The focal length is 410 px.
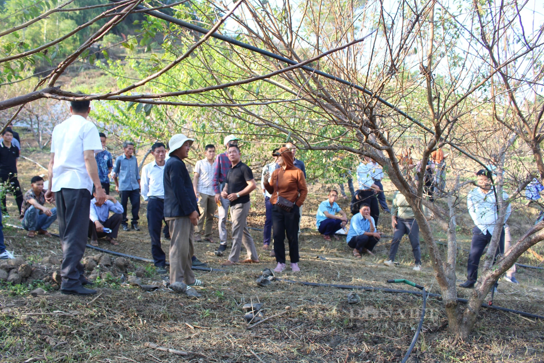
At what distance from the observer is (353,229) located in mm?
8219

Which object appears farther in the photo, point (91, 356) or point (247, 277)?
point (247, 277)

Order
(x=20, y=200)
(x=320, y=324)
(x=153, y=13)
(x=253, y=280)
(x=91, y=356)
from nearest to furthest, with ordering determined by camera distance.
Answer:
(x=153, y=13), (x=91, y=356), (x=320, y=324), (x=253, y=280), (x=20, y=200)

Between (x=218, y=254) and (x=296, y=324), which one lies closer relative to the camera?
(x=296, y=324)

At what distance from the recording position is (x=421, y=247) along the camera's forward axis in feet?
30.3

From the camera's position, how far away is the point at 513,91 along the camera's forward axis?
368 cm

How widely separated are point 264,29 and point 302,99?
1.36m

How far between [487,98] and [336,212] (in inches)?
231

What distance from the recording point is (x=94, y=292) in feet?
13.2

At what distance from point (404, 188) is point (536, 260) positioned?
23.0 ft

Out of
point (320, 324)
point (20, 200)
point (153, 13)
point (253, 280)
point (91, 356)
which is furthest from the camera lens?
point (20, 200)

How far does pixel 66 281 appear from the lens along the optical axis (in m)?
3.96

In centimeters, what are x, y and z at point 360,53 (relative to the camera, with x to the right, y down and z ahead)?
(82, -119, 379)

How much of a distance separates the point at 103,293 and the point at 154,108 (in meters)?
5.40

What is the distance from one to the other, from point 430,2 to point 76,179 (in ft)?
11.4

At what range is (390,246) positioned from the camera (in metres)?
9.09

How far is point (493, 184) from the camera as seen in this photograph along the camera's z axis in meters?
3.75

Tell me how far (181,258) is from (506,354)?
340 cm

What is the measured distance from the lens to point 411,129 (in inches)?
167

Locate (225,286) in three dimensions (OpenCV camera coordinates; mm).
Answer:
(-564, 1279, 4952)

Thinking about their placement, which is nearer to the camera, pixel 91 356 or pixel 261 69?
pixel 91 356

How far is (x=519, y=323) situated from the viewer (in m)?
4.30

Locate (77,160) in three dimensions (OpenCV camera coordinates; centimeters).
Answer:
(-190, -21, 398)
